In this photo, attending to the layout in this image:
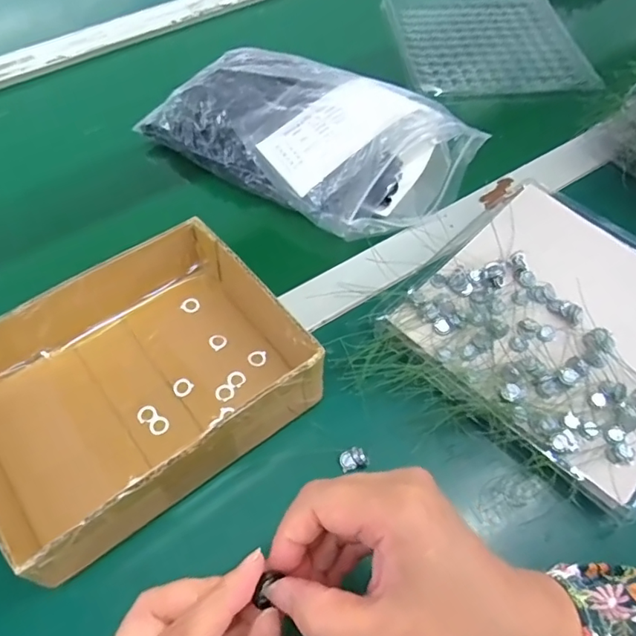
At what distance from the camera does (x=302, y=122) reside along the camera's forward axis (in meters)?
0.485

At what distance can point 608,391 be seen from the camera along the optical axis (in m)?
0.361

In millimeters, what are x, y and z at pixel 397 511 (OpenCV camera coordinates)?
(30, 74, 196)

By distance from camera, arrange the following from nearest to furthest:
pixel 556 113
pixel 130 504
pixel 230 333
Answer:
1. pixel 130 504
2. pixel 230 333
3. pixel 556 113

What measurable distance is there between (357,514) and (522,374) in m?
0.207

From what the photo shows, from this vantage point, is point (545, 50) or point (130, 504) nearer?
point (130, 504)

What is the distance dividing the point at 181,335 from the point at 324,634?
0.250 metres

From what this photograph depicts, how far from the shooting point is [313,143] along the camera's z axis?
1.564ft

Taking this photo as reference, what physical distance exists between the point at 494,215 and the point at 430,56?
29.6cm

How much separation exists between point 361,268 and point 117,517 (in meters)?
0.247

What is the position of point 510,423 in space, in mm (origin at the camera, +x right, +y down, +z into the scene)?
(127, 71, 349)

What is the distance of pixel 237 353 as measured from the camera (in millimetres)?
383

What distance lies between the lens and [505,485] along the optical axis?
34.5 centimetres

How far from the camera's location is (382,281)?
40.7cm

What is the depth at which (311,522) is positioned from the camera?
0.687 ft

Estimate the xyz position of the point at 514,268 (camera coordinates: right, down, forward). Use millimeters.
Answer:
(152, -37, 413)

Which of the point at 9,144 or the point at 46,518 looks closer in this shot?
the point at 46,518

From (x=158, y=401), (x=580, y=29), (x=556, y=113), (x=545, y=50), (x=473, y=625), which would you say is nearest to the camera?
(x=473, y=625)

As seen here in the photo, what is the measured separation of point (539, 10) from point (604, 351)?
551 mm

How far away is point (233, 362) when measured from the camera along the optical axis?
378 mm

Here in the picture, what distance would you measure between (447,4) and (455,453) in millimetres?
603

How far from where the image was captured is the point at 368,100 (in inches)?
18.96

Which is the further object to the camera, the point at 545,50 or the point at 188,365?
the point at 545,50
